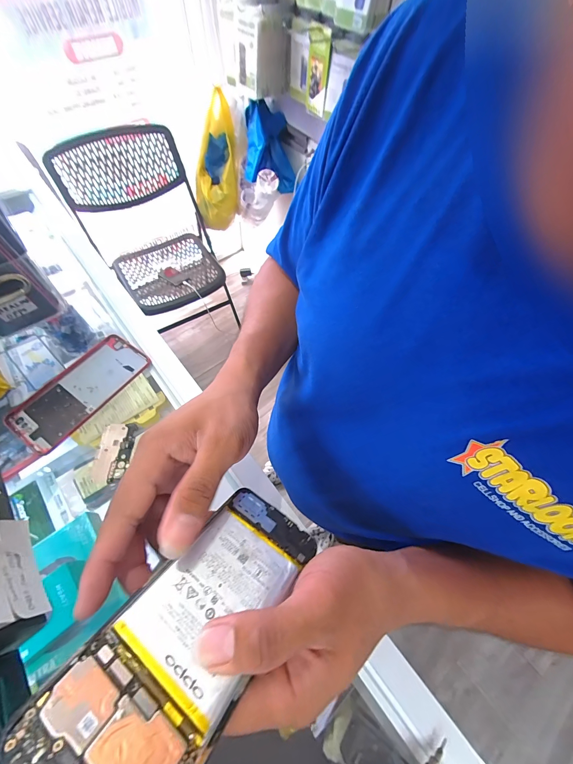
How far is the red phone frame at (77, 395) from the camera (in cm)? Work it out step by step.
Opposite edges: (21, 438), (137, 349)
Real size ~ 17.8 cm
Size in the image = sqrt((137 - 21)**2 + (438 - 349)**2) = 146 px
Focal length ~ 290 px
Distance from the camera = focal length * real size / size in the image = 290 * 17.8 / 146 = 35.4 cm
